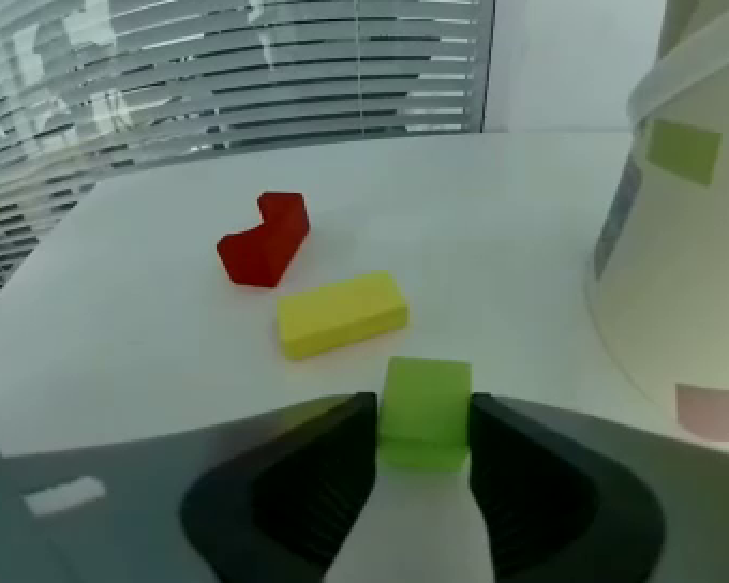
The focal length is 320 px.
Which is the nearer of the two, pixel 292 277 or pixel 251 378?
pixel 251 378

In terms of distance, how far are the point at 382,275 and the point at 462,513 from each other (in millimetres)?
118

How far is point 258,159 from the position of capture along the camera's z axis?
0.344 m

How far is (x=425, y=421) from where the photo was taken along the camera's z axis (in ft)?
0.357

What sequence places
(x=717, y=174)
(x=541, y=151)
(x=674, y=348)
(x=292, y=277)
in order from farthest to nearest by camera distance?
1. (x=541, y=151)
2. (x=292, y=277)
3. (x=674, y=348)
4. (x=717, y=174)

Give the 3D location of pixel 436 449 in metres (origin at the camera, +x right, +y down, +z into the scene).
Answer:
(0.023, 0.055, 0.107)

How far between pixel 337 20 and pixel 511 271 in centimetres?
33.1

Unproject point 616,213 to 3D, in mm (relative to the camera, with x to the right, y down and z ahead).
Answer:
(131, -37, 134)

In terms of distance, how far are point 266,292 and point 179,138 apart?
30.7 cm

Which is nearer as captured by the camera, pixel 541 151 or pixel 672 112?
pixel 672 112

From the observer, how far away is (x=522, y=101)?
13.07 inches

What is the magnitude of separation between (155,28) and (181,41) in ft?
0.117

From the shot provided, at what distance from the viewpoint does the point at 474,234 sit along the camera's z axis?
222 mm

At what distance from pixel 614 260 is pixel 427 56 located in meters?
0.331

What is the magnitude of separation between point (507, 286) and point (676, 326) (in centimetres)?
9.9

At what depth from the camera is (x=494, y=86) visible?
32.2 cm

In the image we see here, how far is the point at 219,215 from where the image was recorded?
0.272 m

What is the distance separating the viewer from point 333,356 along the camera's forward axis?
0.169 m

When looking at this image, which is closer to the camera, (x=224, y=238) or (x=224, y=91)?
(x=224, y=238)

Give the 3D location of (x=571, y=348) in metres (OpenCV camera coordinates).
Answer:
(0.107, 0.034, 0.151)

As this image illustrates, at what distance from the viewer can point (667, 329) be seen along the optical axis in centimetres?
10.2

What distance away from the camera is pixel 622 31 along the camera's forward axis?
9.66 inches

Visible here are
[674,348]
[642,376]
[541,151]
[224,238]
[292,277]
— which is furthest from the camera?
[541,151]
